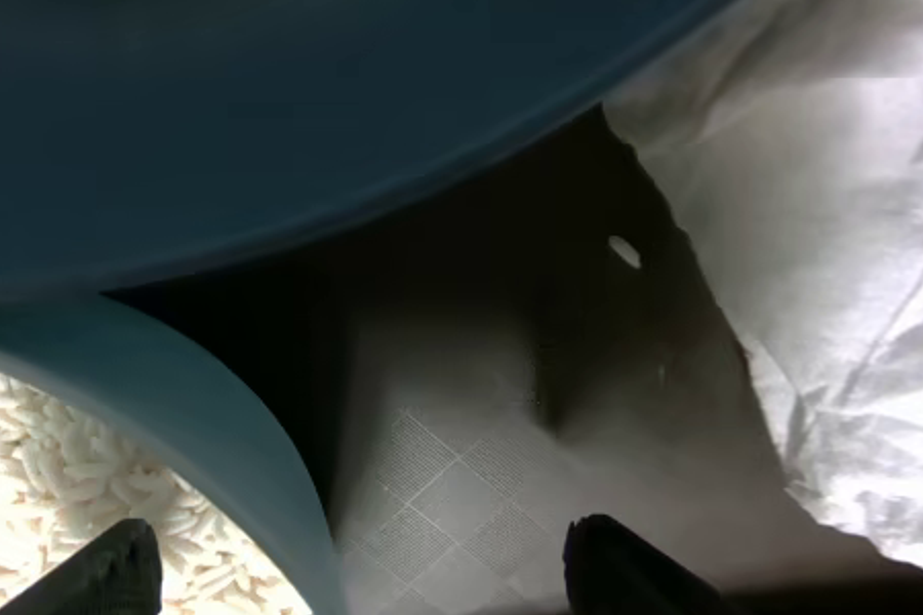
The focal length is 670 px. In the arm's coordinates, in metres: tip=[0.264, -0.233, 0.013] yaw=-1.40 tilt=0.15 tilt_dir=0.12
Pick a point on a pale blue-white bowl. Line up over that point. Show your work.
Pale blue-white bowl: pixel (257, 468)
Where the gripper would land: (357, 472)
Offset right in the image ≈ -0.013 m
Offset up in the image ≈ 0.019 m
Image right, in the arm's axes = (cos(yaw), sin(yaw)) = (cos(-1.40), sin(-1.40)) = (0.170, -0.985)
Image up, in the arm's axes = (-sin(yaw), cos(yaw)) = (0.985, 0.170)
Move = offset right × image right + offset up × image up = -0.013 × (0.170, -0.985) + 0.019 × (0.985, 0.170) = (0.017, 0.016) m
Goal = tip + move = (0.264, -0.233) + (0.017, 0.016) = (0.281, -0.217) m
Length of the move = √(0.017² + 0.016²) = 0.023 m
Lined up before moving (within 0.02 m)? 0.023 ≥ 0.02, so no
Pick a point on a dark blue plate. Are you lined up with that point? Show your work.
Dark blue plate: pixel (216, 89)
Where the gripper would land: (357, 472)
Offset right in the image ≈ -0.016 m
Offset up in the image ≈ 0.063 m
Image right, in the arm's axes = (cos(yaw), sin(yaw)) = (cos(-1.40), sin(-1.40)) = (0.170, -0.985)
Image up, in the arm's axes = (-sin(yaw), cos(yaw)) = (0.985, 0.170)
Move = offset right × image right + offset up × image up = -0.016 × (0.170, -0.985) + 0.063 × (0.985, 0.170) = (0.059, 0.026) m
Goal = tip + move = (0.264, -0.233) + (0.059, 0.026) = (0.323, -0.207) m
Length of the move = √(0.059² + 0.026²) = 0.064 m
Lined up (within 0.02 m)? 0.064 ≥ 0.02, so no
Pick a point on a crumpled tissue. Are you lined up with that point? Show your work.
Crumpled tissue: pixel (862, 214)
Where the gripper would land: (357, 472)
Offset right in the image ≈ 0.056 m
Offset up in the image ≈ 0.050 m
Image right, in the arm's axes = (cos(yaw), sin(yaw)) = (cos(-1.40), sin(-1.40)) = (0.170, -0.985)
Image up, in the arm's axes = (-sin(yaw), cos(yaw)) = (0.985, 0.170)
Move = offset right × image right + offset up × image up = 0.056 × (0.170, -0.985) + 0.050 × (0.985, 0.170) = (0.059, -0.047) m
Goal = tip + move = (0.264, -0.233) + (0.059, -0.047) = (0.323, -0.280) m
Length of the move = √(0.059² + (-0.047)²) = 0.075 m
Lined up (within 0.02 m)? 0.075 ≥ 0.02, so no
